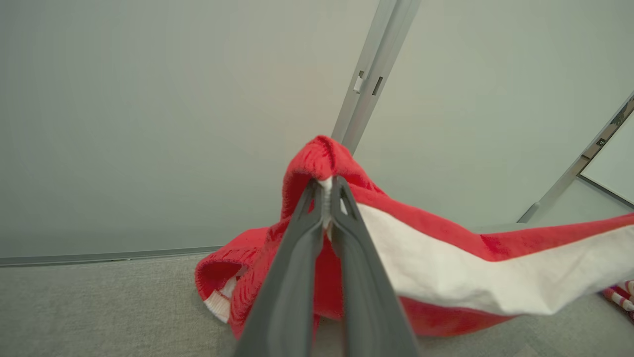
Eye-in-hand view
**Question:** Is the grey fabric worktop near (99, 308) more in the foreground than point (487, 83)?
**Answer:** yes

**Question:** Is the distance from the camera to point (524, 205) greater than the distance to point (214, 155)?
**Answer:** yes

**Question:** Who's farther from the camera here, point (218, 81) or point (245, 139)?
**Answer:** point (245, 139)

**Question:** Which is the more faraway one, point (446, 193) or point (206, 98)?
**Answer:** point (446, 193)

